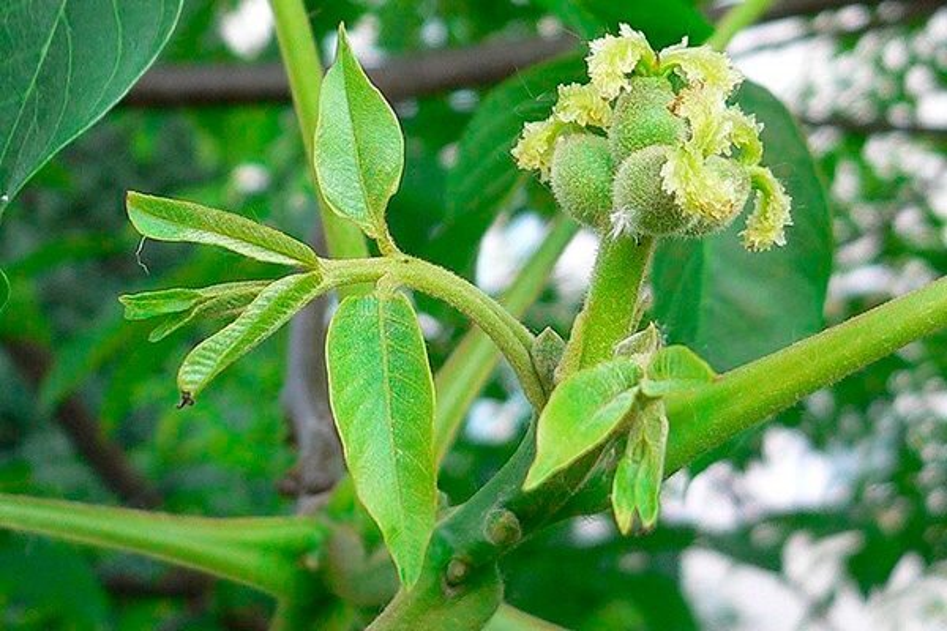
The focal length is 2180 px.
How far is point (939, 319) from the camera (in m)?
0.288
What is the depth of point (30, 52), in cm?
33.3
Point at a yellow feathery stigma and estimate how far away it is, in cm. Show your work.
Position in the image: (703, 67)
Opposite edges: (662, 51), (741, 82)
Span in the image = √((741 - 662)² + (82 - 51)²) = 85 px
Actual span ≈ 1.1 cm
Distance from the camera = focal length × actual span / span in the image = 2180 × 1.1 / 85 = 28.2 cm
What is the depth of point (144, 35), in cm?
33.4
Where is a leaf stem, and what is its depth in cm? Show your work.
Position in the image: (455, 298)
Opposite edges: (322, 261), (545, 393)
Span in the image = √((545 - 322)² + (393 - 261)²) = 259 px
Actual span ≈ 3.4 cm
Distance from the camera = focal length × actual span / span in the image = 2180 × 3.4 / 259 = 28.6 cm
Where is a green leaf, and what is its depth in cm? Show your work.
Position in the image: (387, 418)
Opposite edges: (368, 295), (412, 582)
Span in the image = √((412 - 368)² + (582 - 295)²) = 290 px
Actual span ≈ 3.6 cm
Distance from the camera = focal length × actual span / span in the image = 2180 × 3.6 / 290 = 27.1 cm
